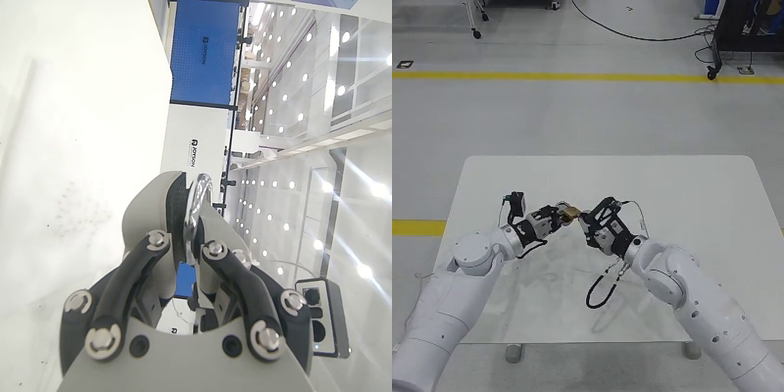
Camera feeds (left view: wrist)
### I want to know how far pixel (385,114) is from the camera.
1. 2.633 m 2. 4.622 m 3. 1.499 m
2

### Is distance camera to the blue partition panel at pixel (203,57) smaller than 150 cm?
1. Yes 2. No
2

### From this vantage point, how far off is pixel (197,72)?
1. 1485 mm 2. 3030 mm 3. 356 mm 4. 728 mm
2

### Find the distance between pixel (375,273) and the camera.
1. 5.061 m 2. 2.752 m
1

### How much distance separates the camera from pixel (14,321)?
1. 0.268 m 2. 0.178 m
2

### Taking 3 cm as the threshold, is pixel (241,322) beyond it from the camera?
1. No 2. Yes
2

